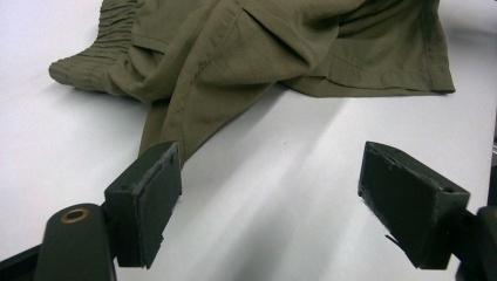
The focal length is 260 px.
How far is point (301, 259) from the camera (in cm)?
13.8
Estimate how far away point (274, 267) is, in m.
0.135
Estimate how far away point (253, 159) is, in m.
0.171
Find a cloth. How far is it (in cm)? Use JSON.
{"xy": [193, 55], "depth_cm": 13.8}
